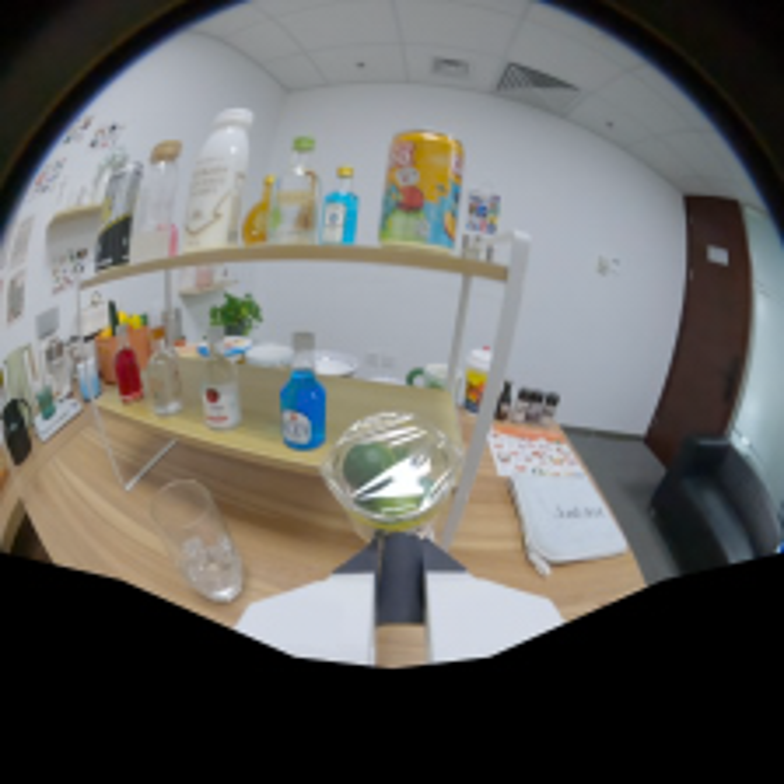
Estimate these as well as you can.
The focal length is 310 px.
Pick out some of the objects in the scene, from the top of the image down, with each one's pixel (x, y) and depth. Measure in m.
- white plastic bottle: [222, 166]; 0.164 m
- yellow beverage can: [421, 194]; 0.163 m
- clear glass bottle: [295, 197]; 0.178 m
- clear glass bottle: [344, 204]; 0.260 m
- green potted plant: [236, 316]; 1.353 m
- clear glass bottle: [162, 369]; 0.249 m
- blue liquid bottle: [302, 400]; 0.237 m
- clear glass bottle: [222, 404]; 0.251 m
- clear glass bottle: [519, 404]; 0.672 m
- two-tier wooden shelf: [257, 439]; 0.263 m
- clear drinking glass: [187, 519]; 0.231 m

